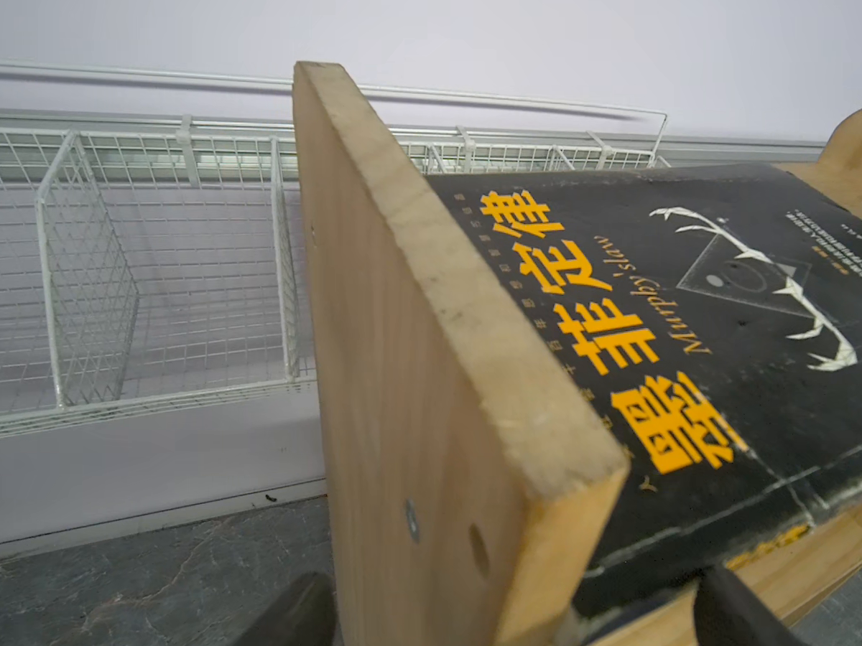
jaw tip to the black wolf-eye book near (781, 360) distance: 11 cm
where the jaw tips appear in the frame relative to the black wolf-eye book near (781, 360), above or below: below
